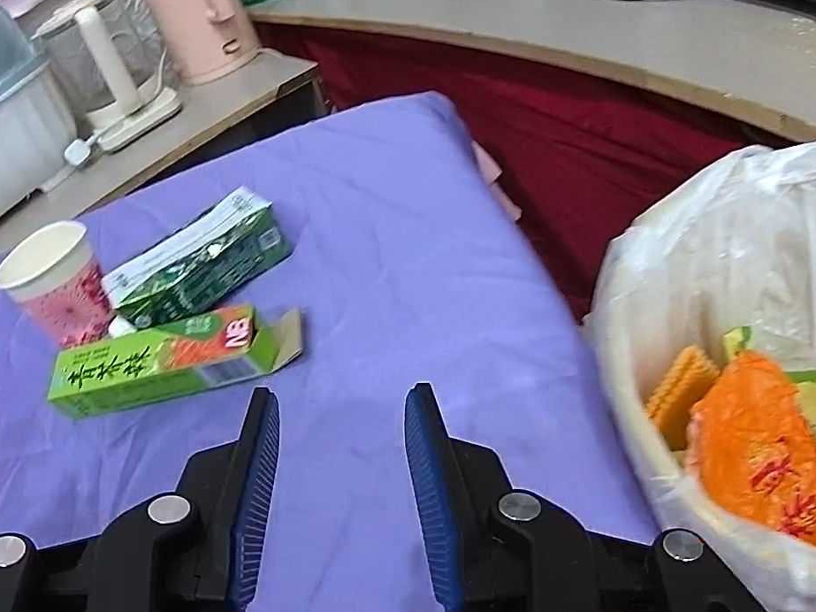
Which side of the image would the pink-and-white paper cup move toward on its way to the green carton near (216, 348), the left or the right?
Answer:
Right
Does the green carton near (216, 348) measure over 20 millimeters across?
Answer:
Yes
